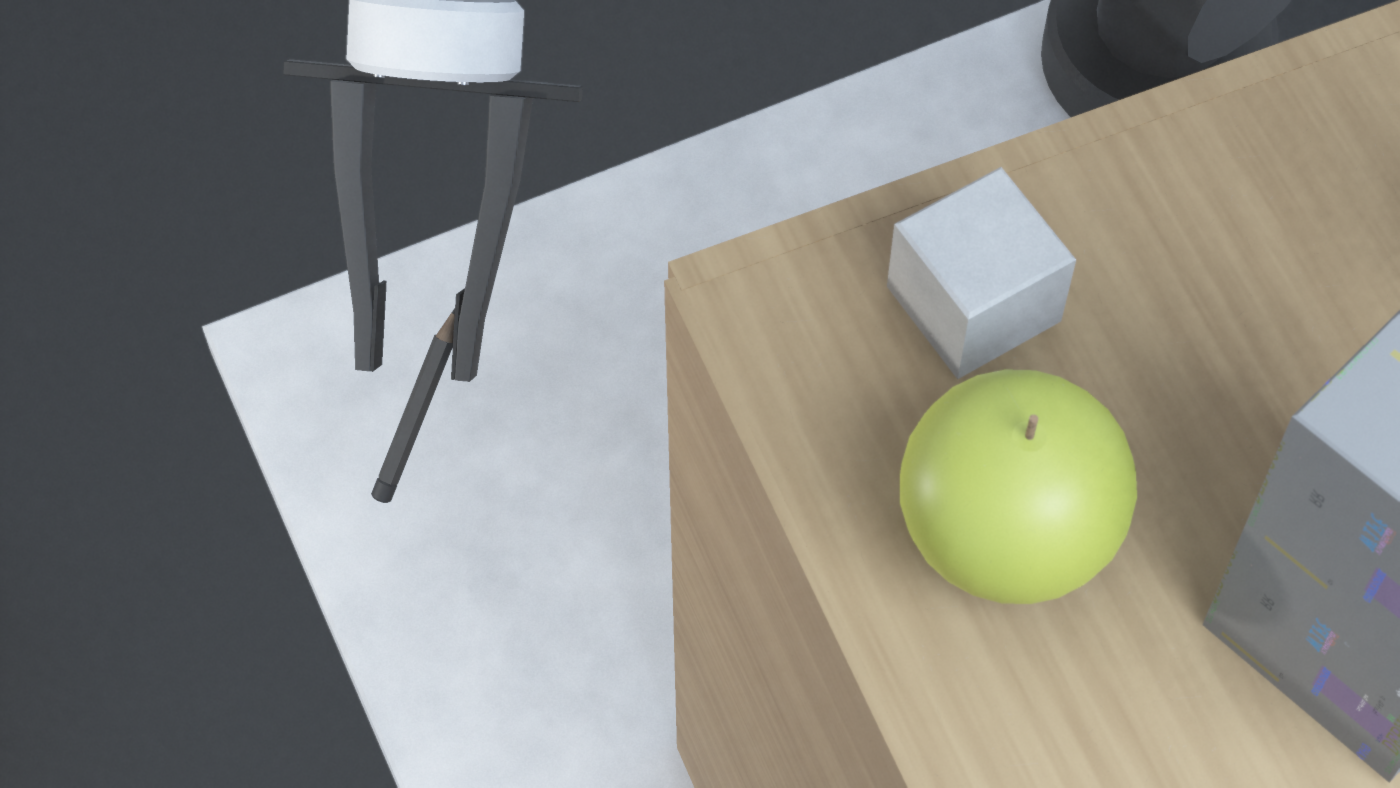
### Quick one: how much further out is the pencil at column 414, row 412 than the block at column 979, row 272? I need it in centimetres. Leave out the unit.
31.5

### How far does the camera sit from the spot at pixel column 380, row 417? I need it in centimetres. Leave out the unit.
121.6

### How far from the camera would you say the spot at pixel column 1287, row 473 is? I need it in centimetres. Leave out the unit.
63.5

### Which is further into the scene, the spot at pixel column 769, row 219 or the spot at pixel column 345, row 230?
spot at pixel column 769, row 219

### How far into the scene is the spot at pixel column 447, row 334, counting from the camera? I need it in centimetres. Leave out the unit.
104.7

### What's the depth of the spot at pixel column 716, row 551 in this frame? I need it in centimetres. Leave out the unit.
86.3

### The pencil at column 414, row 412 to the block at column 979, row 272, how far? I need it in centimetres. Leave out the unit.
37.5

